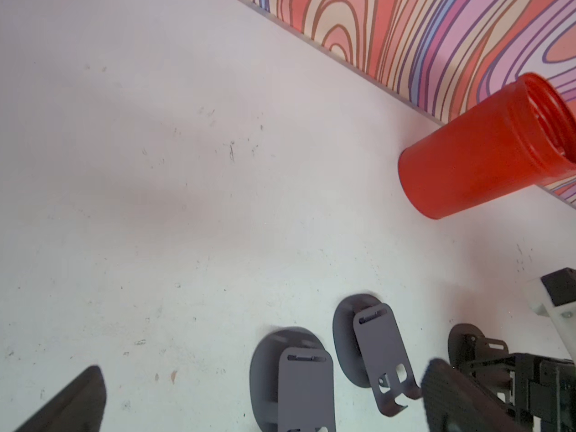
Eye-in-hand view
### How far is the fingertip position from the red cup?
361 millimeters

